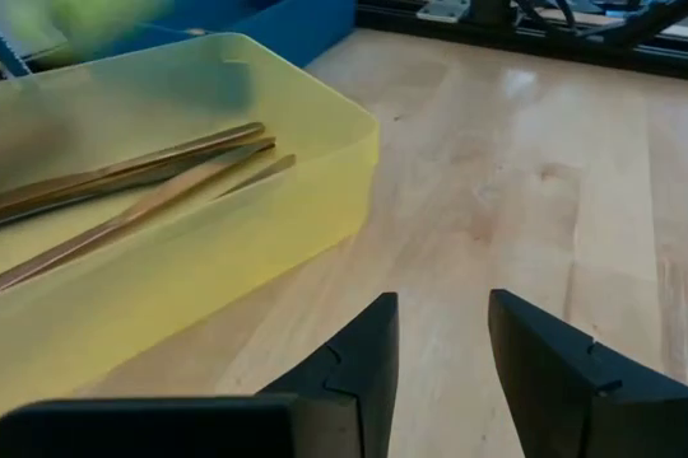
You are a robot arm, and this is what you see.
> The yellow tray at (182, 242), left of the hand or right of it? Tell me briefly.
From what I can see, left.
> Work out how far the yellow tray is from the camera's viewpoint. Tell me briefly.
The depth is 16.9 centimetres.
